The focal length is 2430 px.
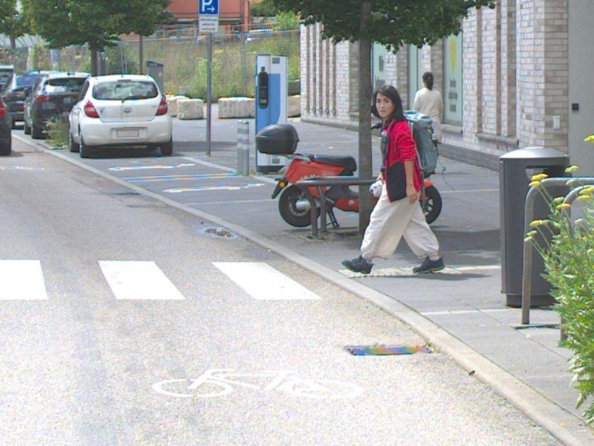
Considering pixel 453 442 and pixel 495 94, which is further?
pixel 495 94

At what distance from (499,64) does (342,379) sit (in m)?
25.2

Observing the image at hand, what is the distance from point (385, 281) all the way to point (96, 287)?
224 centimetres

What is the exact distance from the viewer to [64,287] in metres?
18.6

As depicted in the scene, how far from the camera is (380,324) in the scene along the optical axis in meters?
16.0

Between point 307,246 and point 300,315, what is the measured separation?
6.44 meters

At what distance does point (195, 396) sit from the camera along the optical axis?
12059 millimetres

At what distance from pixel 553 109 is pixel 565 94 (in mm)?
462

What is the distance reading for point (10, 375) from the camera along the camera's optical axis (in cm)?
1301

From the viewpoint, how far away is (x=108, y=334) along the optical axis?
15289mm

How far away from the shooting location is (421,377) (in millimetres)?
13166

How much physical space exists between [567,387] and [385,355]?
2.29 metres

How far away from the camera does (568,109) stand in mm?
32102

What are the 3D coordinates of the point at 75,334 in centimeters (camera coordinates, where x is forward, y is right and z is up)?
(1522, -138, -69)

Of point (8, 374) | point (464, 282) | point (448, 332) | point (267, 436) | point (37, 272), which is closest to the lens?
point (267, 436)

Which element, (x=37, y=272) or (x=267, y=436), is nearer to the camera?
(x=267, y=436)

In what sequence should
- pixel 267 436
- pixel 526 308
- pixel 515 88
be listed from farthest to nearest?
pixel 515 88
pixel 526 308
pixel 267 436

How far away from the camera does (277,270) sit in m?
20.6

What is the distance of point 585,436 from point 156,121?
3404cm

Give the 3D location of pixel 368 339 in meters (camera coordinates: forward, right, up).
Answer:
(15.03, 0.44, -0.71)

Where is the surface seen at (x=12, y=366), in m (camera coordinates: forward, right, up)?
(13.53, -1.58, -0.79)

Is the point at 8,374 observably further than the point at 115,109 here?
No

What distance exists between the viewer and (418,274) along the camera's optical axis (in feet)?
64.3
